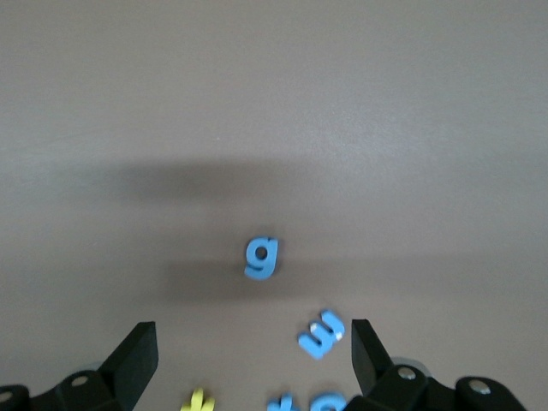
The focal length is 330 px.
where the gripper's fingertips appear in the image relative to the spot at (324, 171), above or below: Below.
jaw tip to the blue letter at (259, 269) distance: 99 millimeters.
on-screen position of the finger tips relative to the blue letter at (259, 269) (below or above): Below.
